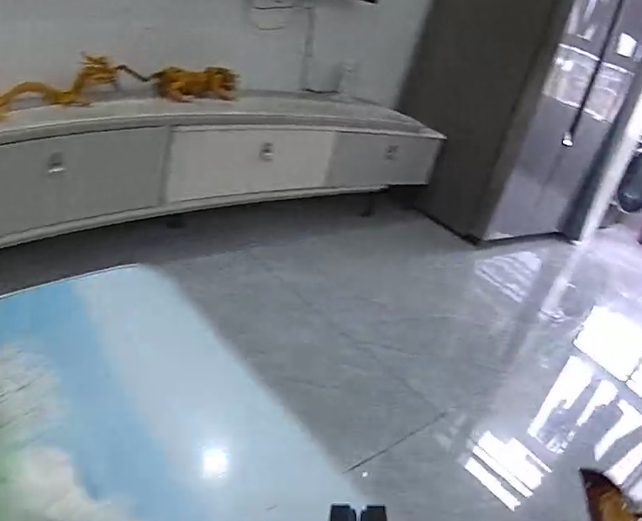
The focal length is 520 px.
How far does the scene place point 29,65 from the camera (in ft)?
3.80

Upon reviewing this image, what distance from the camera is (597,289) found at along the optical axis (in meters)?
2.12

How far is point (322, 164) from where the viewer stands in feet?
5.64

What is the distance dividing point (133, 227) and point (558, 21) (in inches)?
64.44

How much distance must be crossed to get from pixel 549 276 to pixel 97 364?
2.05 metres

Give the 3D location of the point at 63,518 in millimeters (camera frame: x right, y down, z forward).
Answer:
(-138, 125, 220)

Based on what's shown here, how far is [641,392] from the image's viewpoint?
4.704 ft

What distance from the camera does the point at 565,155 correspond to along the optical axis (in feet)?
7.10

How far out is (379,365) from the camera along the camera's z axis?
3.943 feet

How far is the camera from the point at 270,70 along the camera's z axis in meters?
1.73

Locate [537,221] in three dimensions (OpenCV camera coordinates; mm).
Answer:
(1018, -223, 2321)

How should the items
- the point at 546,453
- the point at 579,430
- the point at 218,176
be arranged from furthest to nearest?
the point at 218,176, the point at 579,430, the point at 546,453

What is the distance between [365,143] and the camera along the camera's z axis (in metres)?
1.80

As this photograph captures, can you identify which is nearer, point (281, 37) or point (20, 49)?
point (20, 49)

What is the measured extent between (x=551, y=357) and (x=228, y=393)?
1361 mm

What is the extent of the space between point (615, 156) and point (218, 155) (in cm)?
210.9

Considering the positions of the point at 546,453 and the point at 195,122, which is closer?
the point at 546,453

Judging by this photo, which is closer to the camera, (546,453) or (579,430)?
(546,453)

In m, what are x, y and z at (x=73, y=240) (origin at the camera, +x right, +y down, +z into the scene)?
(-0.714, -0.089, 1.384)

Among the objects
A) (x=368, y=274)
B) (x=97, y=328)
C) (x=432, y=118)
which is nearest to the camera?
(x=97, y=328)

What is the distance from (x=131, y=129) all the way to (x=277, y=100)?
1.970ft

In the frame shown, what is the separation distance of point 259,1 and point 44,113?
0.79 m

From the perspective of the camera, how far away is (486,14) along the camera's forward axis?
1846mm
